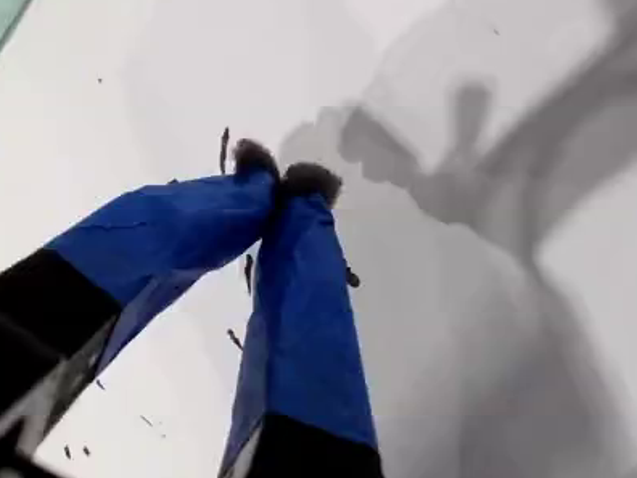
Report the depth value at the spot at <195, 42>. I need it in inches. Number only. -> 8.5
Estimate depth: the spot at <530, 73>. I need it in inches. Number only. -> 6.6
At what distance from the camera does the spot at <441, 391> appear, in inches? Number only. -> 7.5
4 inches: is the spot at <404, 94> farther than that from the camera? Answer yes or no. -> yes
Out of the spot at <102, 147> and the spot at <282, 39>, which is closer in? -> spot at <282, 39>
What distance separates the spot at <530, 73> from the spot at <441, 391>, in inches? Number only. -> 3.0
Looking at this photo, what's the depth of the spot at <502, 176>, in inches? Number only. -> 6.9
